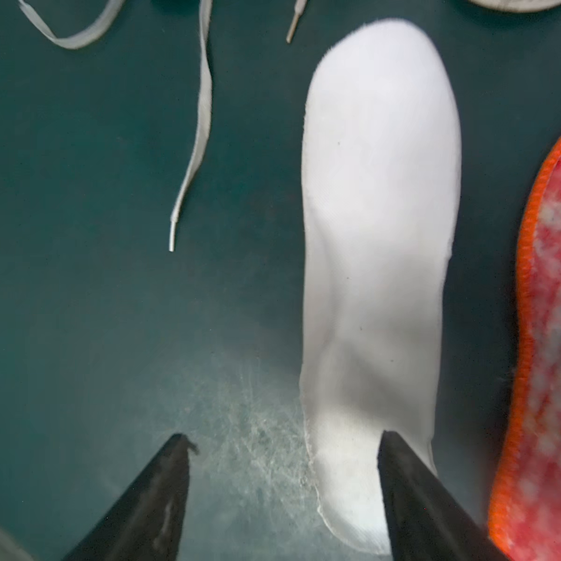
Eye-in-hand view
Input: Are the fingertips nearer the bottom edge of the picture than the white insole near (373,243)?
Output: Yes.
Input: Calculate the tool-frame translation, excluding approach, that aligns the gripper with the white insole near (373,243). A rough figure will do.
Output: To line the gripper up with the white insole near (373,243) in its own frame, it should move 44 mm to the right and 29 mm up.
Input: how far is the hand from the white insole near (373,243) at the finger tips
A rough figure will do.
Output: The separation between the fingertips and the white insole near (373,243) measures 105 mm.
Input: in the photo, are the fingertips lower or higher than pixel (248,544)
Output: In the photo, the fingertips appear higher than pixel (248,544).
